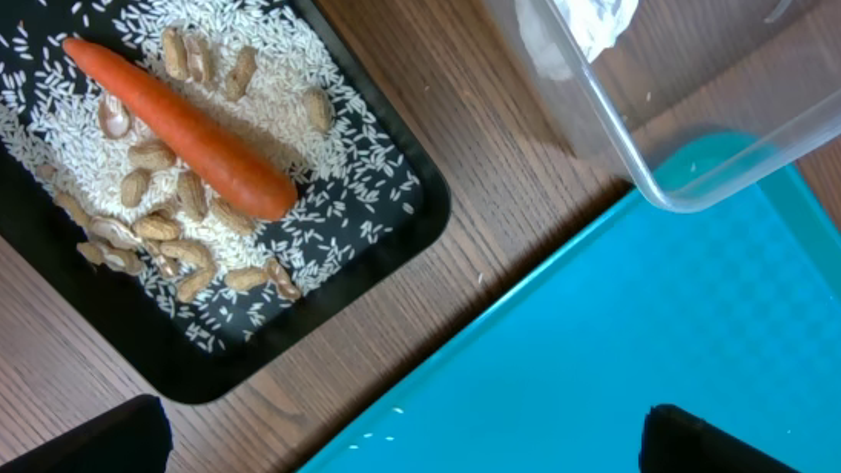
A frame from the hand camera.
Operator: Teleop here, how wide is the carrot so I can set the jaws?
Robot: 22 millimetres
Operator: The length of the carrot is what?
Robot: 131 millimetres
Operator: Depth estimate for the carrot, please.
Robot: 247 millimetres
